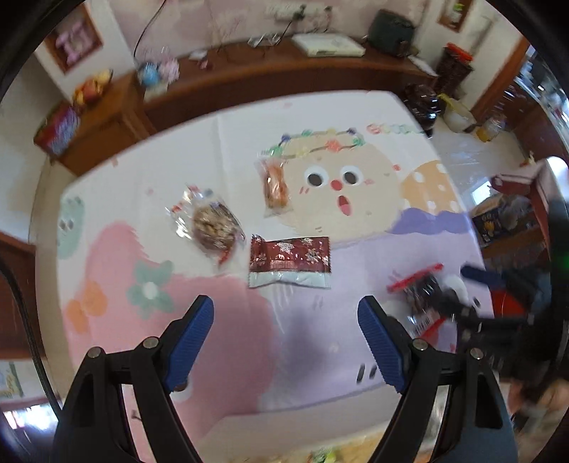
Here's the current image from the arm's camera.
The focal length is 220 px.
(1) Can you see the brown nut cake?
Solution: yes
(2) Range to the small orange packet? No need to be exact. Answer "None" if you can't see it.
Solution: 23 cm
